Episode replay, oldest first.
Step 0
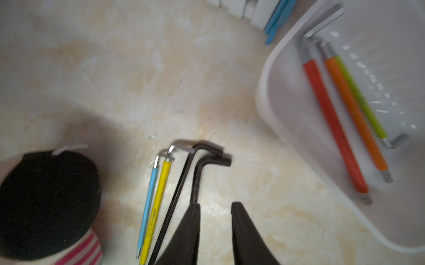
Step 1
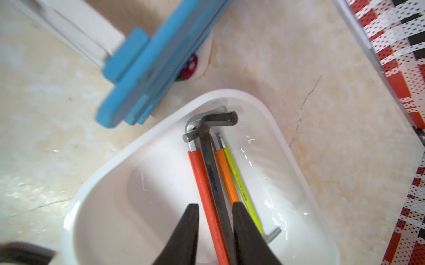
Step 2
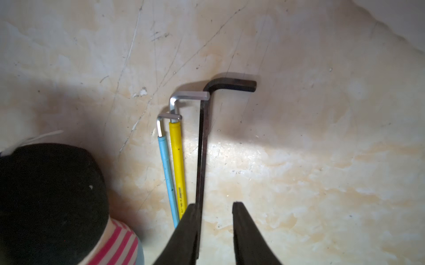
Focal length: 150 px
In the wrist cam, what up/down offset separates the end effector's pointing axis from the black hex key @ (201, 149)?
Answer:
Up by 13 mm
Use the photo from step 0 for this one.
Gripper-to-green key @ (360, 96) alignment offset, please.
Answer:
Right by 197 mm and up by 36 mm
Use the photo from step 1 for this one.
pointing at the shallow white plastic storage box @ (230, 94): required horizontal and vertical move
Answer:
Right by 11 mm and up by 61 mm
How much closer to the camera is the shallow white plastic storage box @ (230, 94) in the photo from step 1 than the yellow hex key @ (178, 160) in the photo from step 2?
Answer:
28 mm
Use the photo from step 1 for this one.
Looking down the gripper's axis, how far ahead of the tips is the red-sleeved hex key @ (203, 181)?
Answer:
61 mm
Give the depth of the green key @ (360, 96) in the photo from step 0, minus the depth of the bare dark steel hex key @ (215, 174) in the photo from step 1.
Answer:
42 mm
